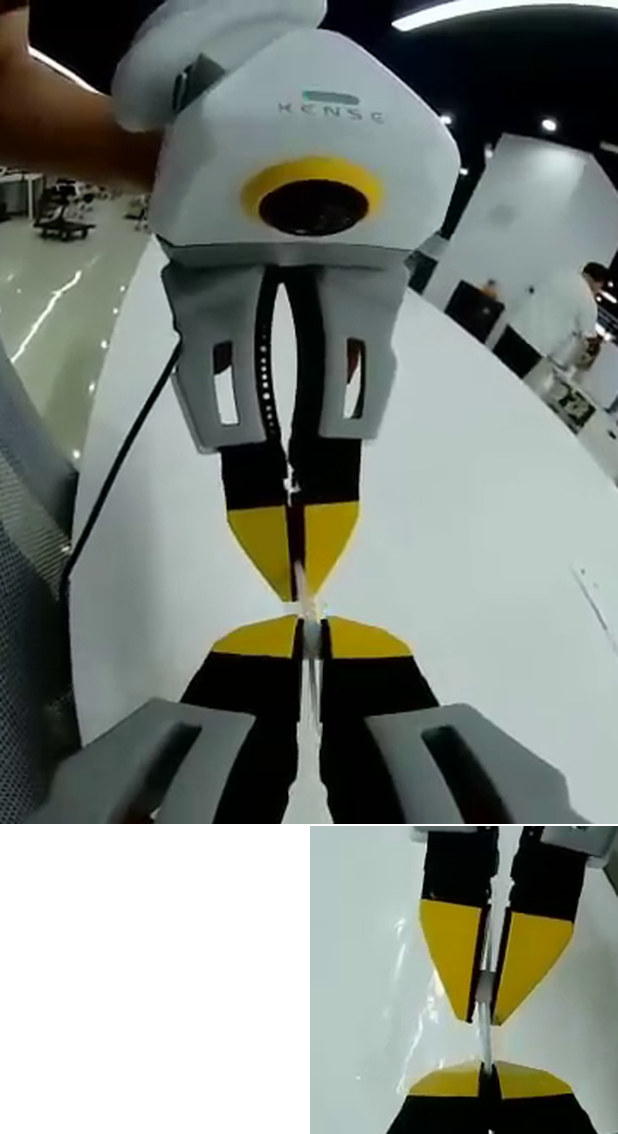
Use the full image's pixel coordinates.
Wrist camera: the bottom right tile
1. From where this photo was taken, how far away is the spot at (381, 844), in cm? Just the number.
40.5
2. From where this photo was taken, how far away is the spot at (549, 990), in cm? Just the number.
24.6
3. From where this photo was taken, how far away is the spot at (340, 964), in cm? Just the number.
33.7
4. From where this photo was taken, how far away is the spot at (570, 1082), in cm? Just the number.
21.4
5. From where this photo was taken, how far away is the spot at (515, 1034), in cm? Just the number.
24.3
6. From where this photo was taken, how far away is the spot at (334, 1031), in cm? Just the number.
30.4
